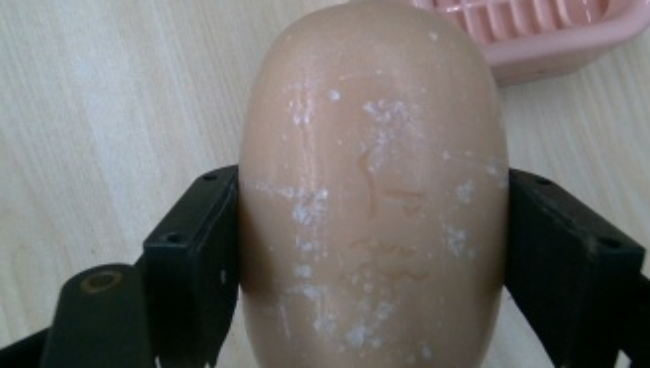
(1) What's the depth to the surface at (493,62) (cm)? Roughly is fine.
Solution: Close to 13cm.
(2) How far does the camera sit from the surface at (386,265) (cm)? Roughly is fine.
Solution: About 7cm from the camera.
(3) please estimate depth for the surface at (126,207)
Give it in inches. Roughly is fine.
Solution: 6in, roughly.
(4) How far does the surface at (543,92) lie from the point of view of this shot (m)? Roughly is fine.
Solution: 0.17m or so.
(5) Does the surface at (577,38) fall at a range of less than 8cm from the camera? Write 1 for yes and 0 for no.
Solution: 0
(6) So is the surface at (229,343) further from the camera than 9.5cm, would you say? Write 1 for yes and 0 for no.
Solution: 1
